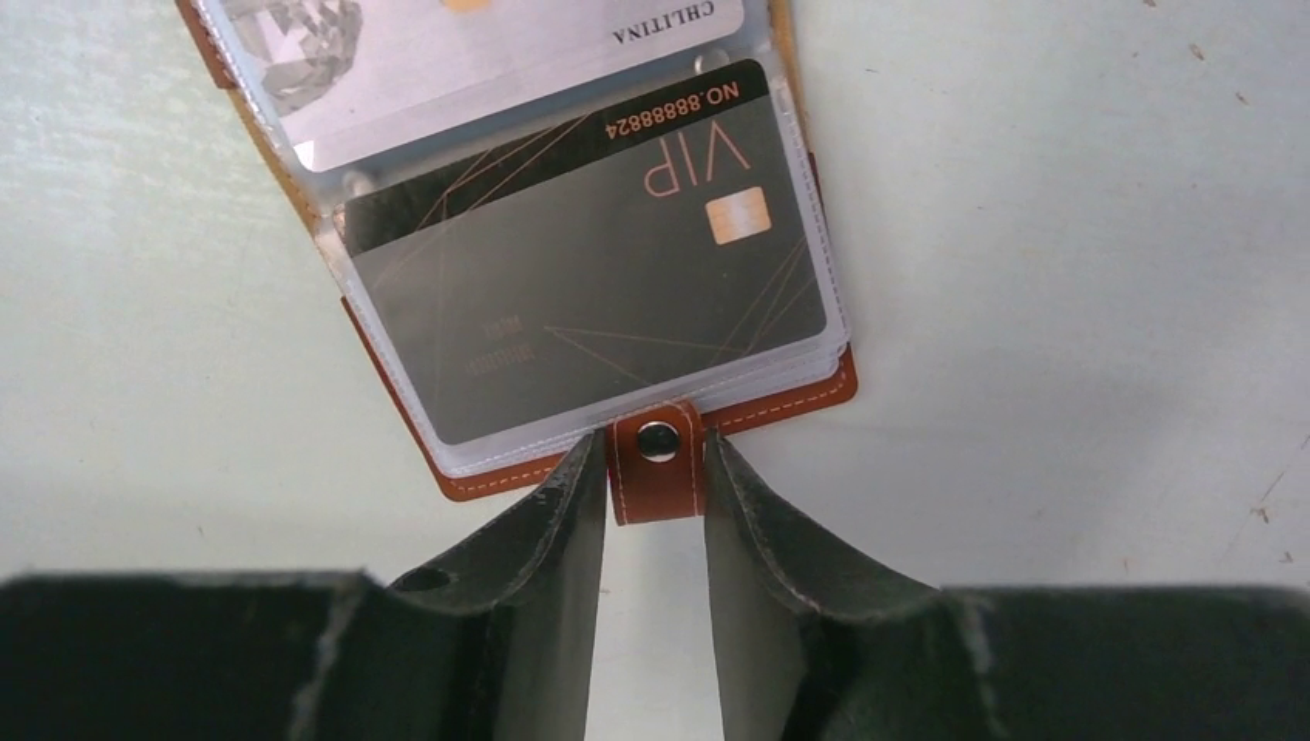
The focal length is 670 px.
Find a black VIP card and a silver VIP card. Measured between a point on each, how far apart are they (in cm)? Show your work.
Black VIP card: pixel (584, 266), depth: about 13.0 cm
Silver VIP card: pixel (374, 70), depth: about 11.7 cm
Offset in the image plane: about 4.9 cm
Depth offset = 13.0 - 11.7 = 1.3 cm
Straight-line distance = sqrt(offset in the image plane^2 + depth offset^2) = sqrt(4.9^2 + 1.3^2) = 5.1 cm
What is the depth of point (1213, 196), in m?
0.143
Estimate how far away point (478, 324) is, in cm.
13.4
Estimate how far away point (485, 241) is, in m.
0.128
